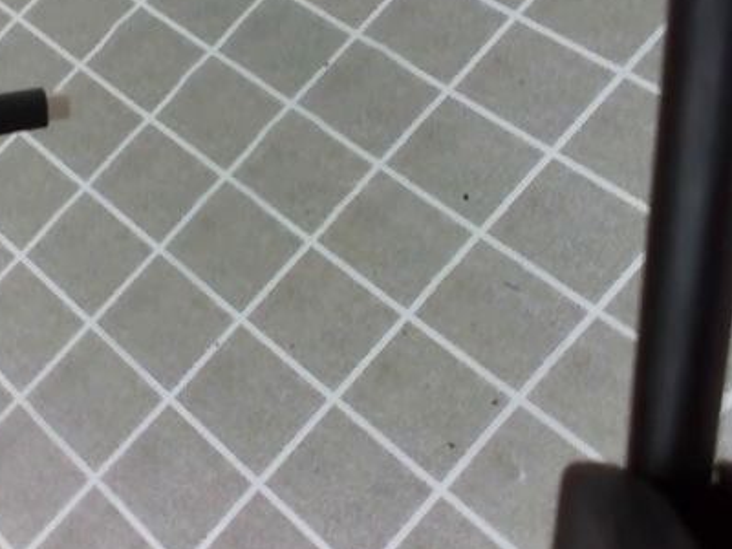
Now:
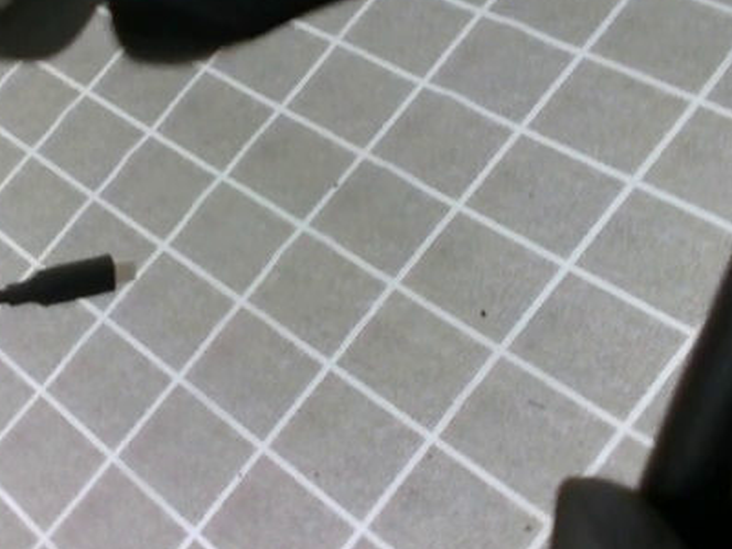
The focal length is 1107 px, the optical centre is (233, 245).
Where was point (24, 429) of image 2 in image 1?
[3, 292]
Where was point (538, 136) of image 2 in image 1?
[533, 23]
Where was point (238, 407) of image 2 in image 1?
[217, 279]
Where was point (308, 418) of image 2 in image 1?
[286, 292]
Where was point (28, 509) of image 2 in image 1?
[4, 369]
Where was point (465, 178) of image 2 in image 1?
[457, 63]
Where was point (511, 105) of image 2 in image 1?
out of view
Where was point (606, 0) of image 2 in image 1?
out of view
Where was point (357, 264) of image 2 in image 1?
[342, 145]
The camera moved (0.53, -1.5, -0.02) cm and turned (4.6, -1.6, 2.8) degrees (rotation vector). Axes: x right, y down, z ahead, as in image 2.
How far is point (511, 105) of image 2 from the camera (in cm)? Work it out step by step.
Match in image 1: out of view, so can't triangulate
Depth ≈ 48.3 cm
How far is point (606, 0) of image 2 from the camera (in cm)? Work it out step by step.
Match in image 1: out of view, so can't triangulate
Depth ≈ 48.9 cm
